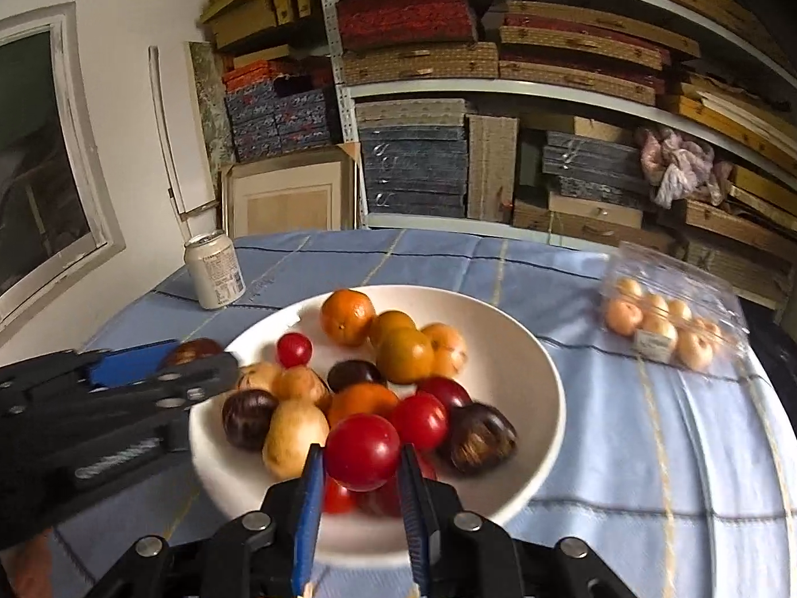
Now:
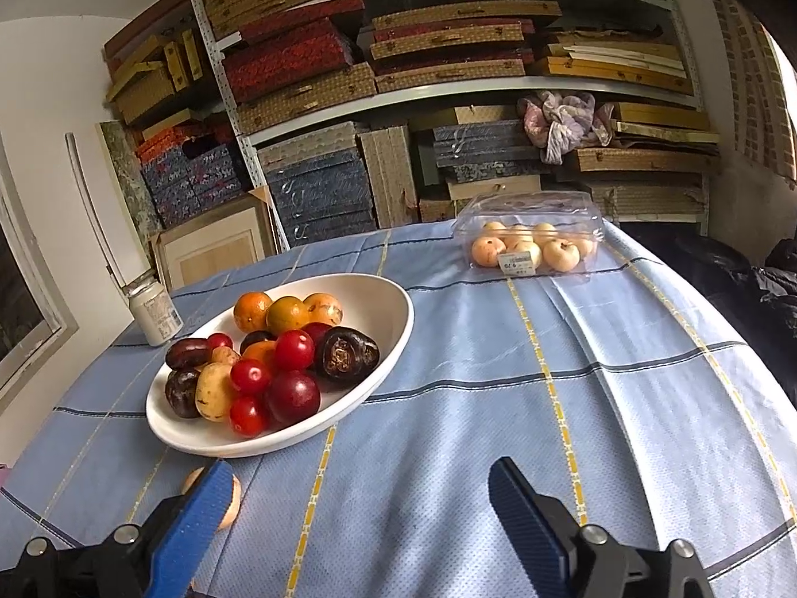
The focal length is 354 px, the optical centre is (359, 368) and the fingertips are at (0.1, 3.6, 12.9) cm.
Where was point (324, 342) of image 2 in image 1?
[461, 422]
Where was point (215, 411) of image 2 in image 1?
[290, 472]
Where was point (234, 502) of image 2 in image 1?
out of view
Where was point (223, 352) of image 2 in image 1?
[305, 379]
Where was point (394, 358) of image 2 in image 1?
[546, 470]
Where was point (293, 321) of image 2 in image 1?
[413, 365]
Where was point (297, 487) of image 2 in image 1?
[386, 597]
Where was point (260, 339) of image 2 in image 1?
[364, 376]
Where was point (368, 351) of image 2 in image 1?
[508, 444]
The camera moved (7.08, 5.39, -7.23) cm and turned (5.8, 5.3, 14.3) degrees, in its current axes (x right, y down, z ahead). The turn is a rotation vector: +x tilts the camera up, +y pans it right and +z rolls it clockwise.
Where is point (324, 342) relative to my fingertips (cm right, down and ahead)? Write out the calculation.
Match in image 1: (461, 422)
Lens distortion: small
With the camera's turn undone = (461, 422) rotated by (-5.8, -5.3, -14.3) degrees = (443, 434)
Disparity in x = 443 - 324 = 119 px
Pixels from centre = 443 - 359 = 84 px
Depth = (focal length × move right - pixels from centre × move ahead) / disparity = (354 × 7.08 - 84 × (-7.23)) / 119 = (2506.32 - (-607.32)) / 119 = 3113.64 / 119 = 26.2 cm
Right of the camera = (x - centre x) × depth / focal length = (324 - 359) × 26.2 / 354 = -2.6 cm
Down from the camera = (y - centre y) × depth / focal length = (342 - 368) × 26.2 / 354 = -1.9 cm
From the fingertips = (right, down, depth) - fingertips = (-2.6, -1.9, 26.2) - (0.1, 3.6, 12.9) = (-2.7, -5.5, 13.3) cm
Between the fingers? no
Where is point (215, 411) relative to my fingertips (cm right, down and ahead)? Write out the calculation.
Match in image 1: (290, 472)
Lens distortion: small
With the camera's turn undone = (290, 472) rotated by (-5.8, -5.3, -14.3) degrees = (287, 534)
Disparity in y = 534 - 411 = 123 px
Pixels from centre = 534 - 368 = 166 px
Depth = (focal length × move down - pixels from centre × move ahead) / disparity = (354 × 5.39 - 166 × (-7.23)) / 123 = (1908.06 - (-1200.18)) / 123 = 3108.24 / 123 = 25.3 cm
Right of the camera ≈ -11.1 cm
Down from the camera ≈ 3.3 cm
From the fingertips = (right, down, depth) - fingertips = (-11.1, 3.3, 25.3) - (0.1, 3.6, 12.9) = (-11.2, -0.3, 12.4) cm
Between the fingers? no
